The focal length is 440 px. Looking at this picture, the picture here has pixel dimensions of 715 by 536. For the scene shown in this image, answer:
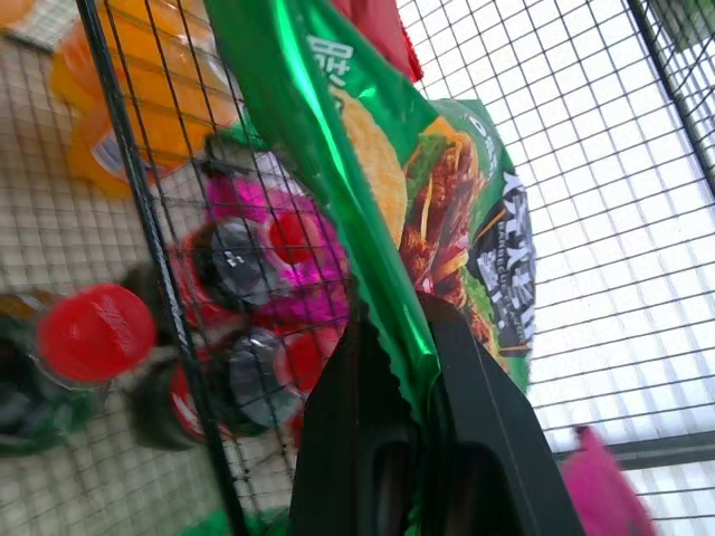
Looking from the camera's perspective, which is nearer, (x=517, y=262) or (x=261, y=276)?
(x=517, y=262)

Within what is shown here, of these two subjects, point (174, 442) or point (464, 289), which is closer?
point (464, 289)

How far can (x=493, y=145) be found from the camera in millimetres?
141

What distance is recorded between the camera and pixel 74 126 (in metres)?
0.335

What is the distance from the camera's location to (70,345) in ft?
0.464

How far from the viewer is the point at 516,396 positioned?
0.065m

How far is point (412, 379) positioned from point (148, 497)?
303mm

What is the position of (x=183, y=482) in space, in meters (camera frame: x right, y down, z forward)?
(-0.122, 0.156, 0.315)

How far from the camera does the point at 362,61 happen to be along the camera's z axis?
86 mm

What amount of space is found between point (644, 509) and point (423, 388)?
0.684 feet

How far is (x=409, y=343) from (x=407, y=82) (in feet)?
0.205

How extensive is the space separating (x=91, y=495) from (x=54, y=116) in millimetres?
268

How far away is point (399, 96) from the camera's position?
96mm

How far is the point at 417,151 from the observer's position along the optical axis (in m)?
0.103

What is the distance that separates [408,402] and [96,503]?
0.288 meters

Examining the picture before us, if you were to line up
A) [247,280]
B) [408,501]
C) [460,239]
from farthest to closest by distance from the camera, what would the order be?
[247,280]
[460,239]
[408,501]

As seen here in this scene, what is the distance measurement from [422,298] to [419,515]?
0.110 feet

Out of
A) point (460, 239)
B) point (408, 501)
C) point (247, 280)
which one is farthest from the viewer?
point (247, 280)

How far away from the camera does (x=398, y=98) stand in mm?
96

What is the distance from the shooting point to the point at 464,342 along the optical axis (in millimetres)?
68

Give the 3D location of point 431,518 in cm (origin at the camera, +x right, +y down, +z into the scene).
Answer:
(1.2, 3.7, 6.4)

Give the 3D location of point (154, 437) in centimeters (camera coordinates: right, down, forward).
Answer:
(-13.8, 11.8, 30.3)
